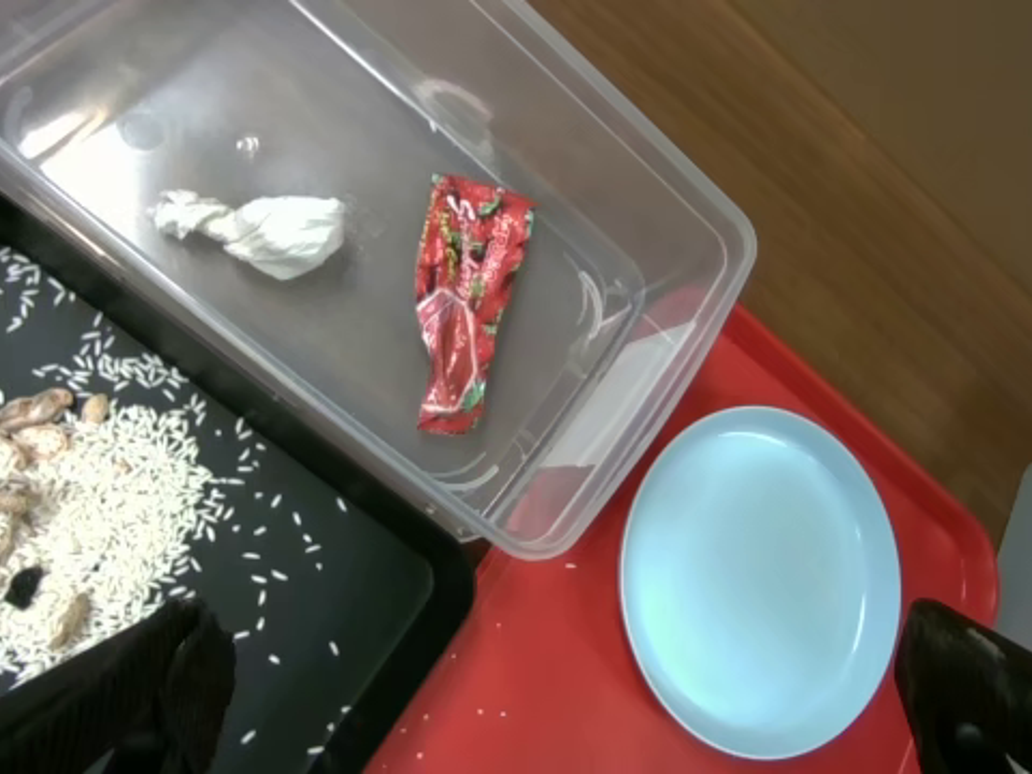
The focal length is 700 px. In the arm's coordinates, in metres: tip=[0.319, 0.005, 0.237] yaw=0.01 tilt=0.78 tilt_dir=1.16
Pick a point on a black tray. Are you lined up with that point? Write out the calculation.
Black tray: pixel (383, 603)
Going straight down, the gripper lands at: (359, 581)
Offset right in the picture ≈ 0.012 m
Offset up in the picture ≈ -0.010 m
Picture right, in the arm's axes = (cos(yaw), sin(yaw)) = (cos(0.01), sin(0.01)) = (1.000, 0.010)
Picture up, in the arm's axes = (-sin(yaw), cos(yaw)) = (-0.010, 1.000)
Move = offset right · picture right + offset up · picture up = 0.012 · (1.000, 0.010) + (-0.010) · (-0.010, 1.000) = (0.012, -0.010) m
New position = tip + move = (0.319, 0.005) + (0.012, -0.010) = (0.331, -0.005) m
Length of the move = √(0.012² + (-0.010)²) = 0.016 m
Lined up (within 0.02 m)? 0.016 < 0.02, so yes
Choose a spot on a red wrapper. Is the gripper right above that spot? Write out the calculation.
Red wrapper: pixel (480, 222)
Going straight down, the gripper lands at: (359, 581)
Offset right in the picture ≈ 0.046 m
Offset up in the picture ≈ 0.181 m
Picture right, in the arm's axes = (cos(yaw), sin(yaw)) = (cos(0.01), sin(0.01)) = (1.000, 0.010)
Picture up, in the arm's axes = (-sin(yaw), cos(yaw)) = (-0.010, 1.000)
Move = offset right · picture right + offset up · picture up = 0.046 · (1.000, 0.010) + 0.181 · (-0.010, 1.000) = (0.044, 0.181) m
New position = tip + move = (0.319, 0.005) + (0.044, 0.181) = (0.363, 0.186) m
Length of the move = √(0.044² + 0.181²) = 0.186 m
Lined up (within 0.02 m)? 0.186 ≥ 0.02, so no
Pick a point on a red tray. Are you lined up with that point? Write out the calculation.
Red tray: pixel (536, 706)
Going straight down, the gripper lands at: (359, 581)
Offset right in the picture ≈ 0.087 m
Offset up in the picture ≈ -0.058 m
Picture right, in the arm's axes = (cos(yaw), sin(yaw)) = (cos(0.01), sin(0.01)) = (1.000, 0.010)
Picture up, in the arm's axes = (-sin(yaw), cos(yaw)) = (-0.010, 1.000)
Move = offset right · picture right + offset up · picture up = 0.087 · (1.000, 0.010) + (-0.058) · (-0.010, 1.000) = (0.088, -0.057) m
New position = tip + move = (0.319, 0.005) + (0.088, -0.057) = (0.407, -0.052) m
Length of the move = √(0.088² + (-0.057)²) = 0.105 m
Lined up (within 0.02 m)? 0.105 ≥ 0.02, so no
